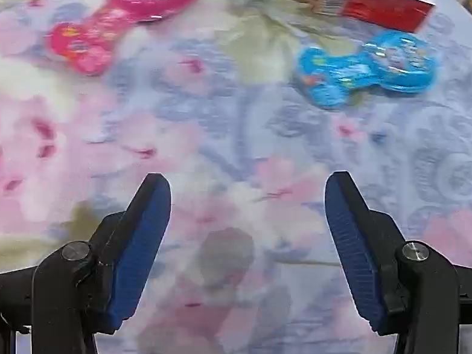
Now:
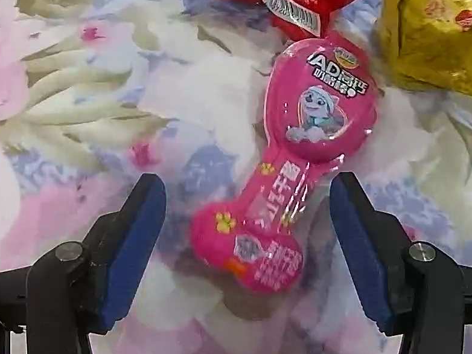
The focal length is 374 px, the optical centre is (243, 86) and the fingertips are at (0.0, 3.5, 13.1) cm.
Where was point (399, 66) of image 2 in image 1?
out of view
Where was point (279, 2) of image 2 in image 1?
out of view
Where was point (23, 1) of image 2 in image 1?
out of view
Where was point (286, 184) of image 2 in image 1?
[111, 18]
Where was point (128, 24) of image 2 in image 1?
out of view
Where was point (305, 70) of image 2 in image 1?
out of view
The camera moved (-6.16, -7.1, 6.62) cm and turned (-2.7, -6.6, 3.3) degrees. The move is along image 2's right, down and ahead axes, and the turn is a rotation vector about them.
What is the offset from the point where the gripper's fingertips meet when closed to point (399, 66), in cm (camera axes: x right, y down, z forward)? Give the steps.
Match in image 1: out of view, so can't triangulate
Depth by eye ≈ 15.3 cm
Right of the camera ≈ 6.8 cm
Down from the camera ≈ -0.9 cm
Offset = (right, down, depth) − fingertips = (6.8, -0.9, 15.3) − (0.0, 3.5, 13.1) = (6.8, -4.4, 2.2) cm
Would closing now pinch that exact spot? no
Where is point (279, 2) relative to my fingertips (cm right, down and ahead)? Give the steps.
Match in image 1: out of view, so can't triangulate
Depth by eye ≈ 15.7 cm
Right of the camera = (x − centre x) × depth ÷ focal length = (279 − 243) × 15.7 ÷ 374 = 1.5 cm
Down from the camera = (y − centre y) × depth ÷ focal length = (2 − 86) × 15.7 ÷ 374 = -3.5 cm
Offset = (right, down, depth) − fingertips = (1.5, -3.5, 15.7) − (0.0, 3.5, 13.1) = (1.5, -7.0, 2.6) cm
Would closing now pinch that exact spot? no
